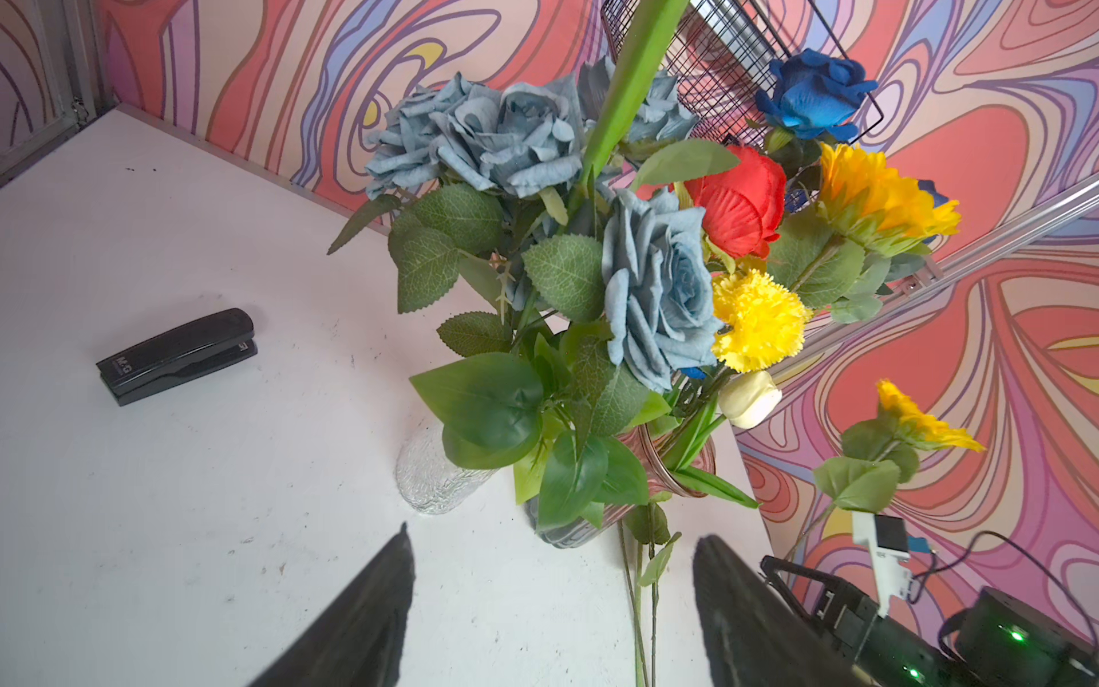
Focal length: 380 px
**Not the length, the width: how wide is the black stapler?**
4.4 centimeters

